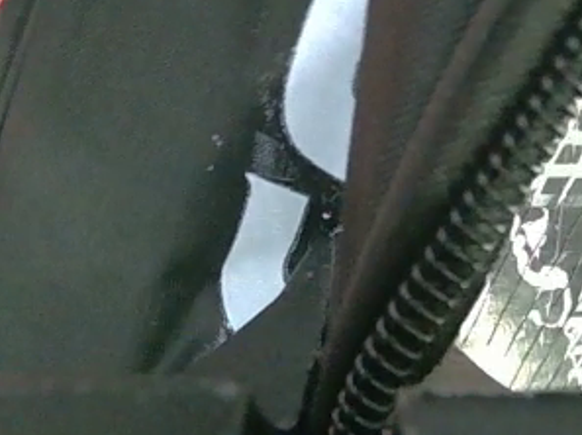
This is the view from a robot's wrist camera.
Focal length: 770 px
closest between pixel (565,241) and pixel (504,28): Pixel (504,28)
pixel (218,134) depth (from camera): 24.9 cm
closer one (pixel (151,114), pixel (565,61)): Pixel (565,61)
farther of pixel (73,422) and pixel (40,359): Pixel (40,359)
